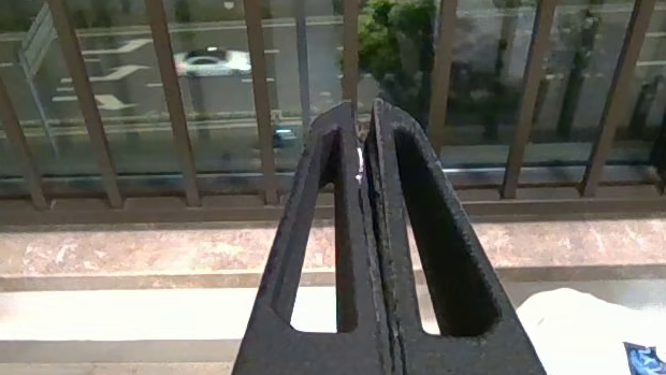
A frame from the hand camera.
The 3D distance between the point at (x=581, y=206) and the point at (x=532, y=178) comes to 9.0 cm.
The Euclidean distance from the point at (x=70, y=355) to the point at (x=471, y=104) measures 86.6 cm.
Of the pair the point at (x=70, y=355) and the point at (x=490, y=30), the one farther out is the point at (x=70, y=355).
